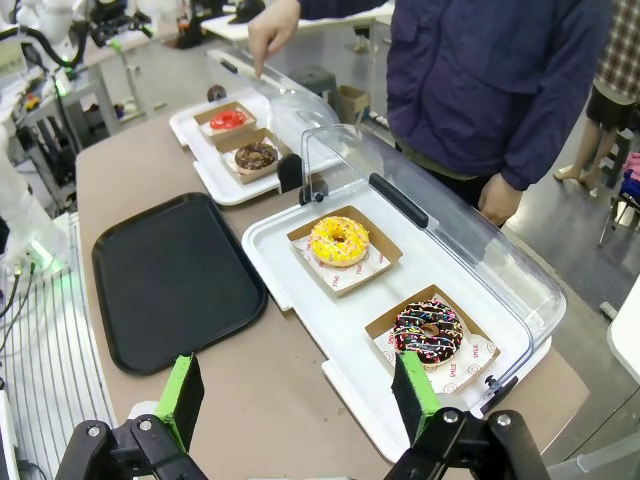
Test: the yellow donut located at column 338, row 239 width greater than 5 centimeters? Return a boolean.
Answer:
true
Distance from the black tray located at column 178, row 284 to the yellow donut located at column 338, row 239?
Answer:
about 27.9 centimeters
